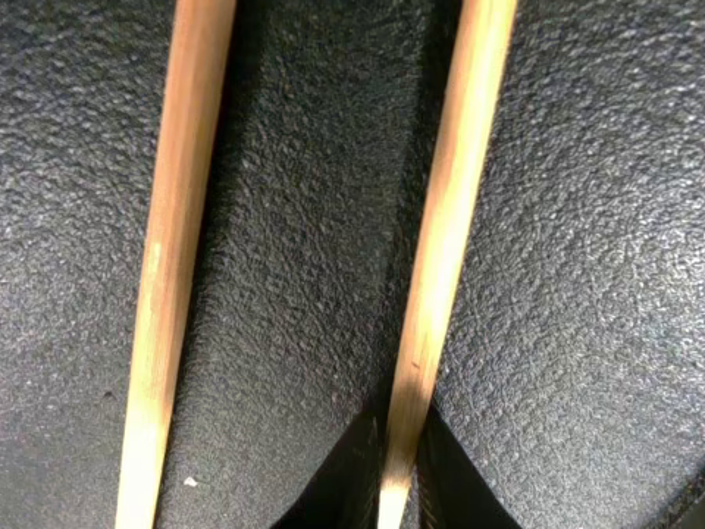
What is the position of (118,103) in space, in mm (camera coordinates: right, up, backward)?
(-34, 24, -73)

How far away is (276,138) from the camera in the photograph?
0.072m

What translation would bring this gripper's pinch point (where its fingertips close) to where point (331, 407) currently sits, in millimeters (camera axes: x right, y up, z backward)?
(-13, 6, -3)

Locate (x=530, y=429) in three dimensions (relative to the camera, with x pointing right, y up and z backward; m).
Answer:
(0.036, -0.034, -0.094)

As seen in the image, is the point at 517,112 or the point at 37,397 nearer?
the point at 517,112

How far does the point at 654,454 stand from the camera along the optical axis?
93 millimetres

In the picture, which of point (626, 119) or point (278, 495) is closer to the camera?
point (626, 119)

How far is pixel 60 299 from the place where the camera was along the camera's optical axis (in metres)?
0.092

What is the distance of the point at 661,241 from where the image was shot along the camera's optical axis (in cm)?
7.1

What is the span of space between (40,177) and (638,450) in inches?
4.77

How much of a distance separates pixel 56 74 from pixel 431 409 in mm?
82

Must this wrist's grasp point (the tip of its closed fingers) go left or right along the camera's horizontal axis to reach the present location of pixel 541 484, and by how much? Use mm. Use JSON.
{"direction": "right", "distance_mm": 33}

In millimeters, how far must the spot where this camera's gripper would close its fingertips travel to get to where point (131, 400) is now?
52

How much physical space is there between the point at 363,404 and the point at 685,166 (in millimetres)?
70

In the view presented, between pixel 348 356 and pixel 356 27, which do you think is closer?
pixel 356 27

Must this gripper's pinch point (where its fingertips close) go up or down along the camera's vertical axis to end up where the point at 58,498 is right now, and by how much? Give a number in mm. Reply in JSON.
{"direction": "down", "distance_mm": 23}

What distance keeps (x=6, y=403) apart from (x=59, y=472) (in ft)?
0.073

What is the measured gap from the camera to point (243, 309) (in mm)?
88

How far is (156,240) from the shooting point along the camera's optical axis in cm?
7.9

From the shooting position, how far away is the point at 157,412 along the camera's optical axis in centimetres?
9.7

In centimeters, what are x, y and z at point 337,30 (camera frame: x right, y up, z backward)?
(-0.2, 3.1, -6.4)

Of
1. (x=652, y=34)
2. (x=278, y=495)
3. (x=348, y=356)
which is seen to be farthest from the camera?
(x=278, y=495)

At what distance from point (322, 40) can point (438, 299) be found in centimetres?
4.2

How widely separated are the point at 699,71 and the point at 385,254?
0.169 feet

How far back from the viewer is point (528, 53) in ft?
0.202

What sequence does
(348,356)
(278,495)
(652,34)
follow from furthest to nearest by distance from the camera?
(278,495), (348,356), (652,34)

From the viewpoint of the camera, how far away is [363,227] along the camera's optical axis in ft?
0.253
